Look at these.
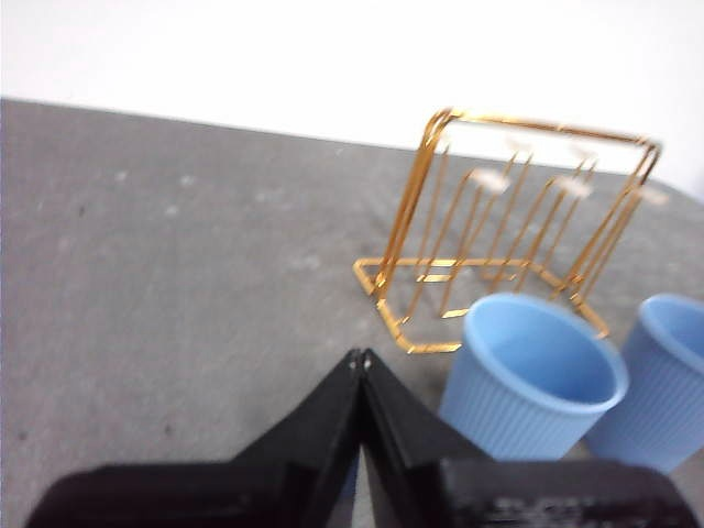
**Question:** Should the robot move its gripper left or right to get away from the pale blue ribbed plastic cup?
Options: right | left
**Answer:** left

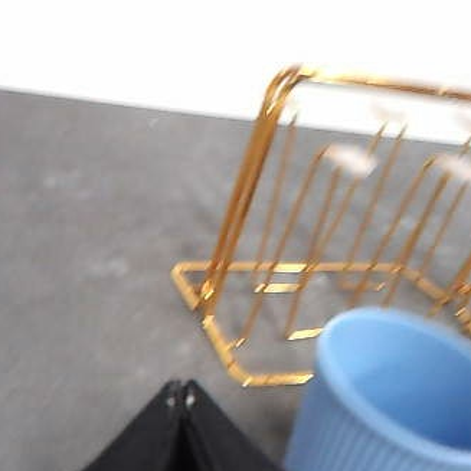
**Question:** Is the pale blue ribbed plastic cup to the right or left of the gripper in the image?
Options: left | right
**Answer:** right

